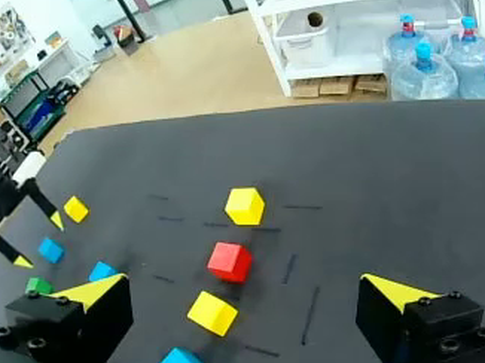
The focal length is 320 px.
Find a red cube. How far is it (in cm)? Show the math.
Location: (231, 261)
Edges: (211, 254), (247, 268)
Size in the image = √((247 − 211)² + (268 − 254)²) = 39 px
Real size ≈ 3.9 cm
Depth = focal length × real size ÷ size in the image = 320 × 3.9 ÷ 39 = 32.0 cm
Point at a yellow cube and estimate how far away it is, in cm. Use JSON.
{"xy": [210, 313], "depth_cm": 26.6}
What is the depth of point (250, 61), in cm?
242.0
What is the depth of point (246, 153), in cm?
44.5
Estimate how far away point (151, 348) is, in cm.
28.8
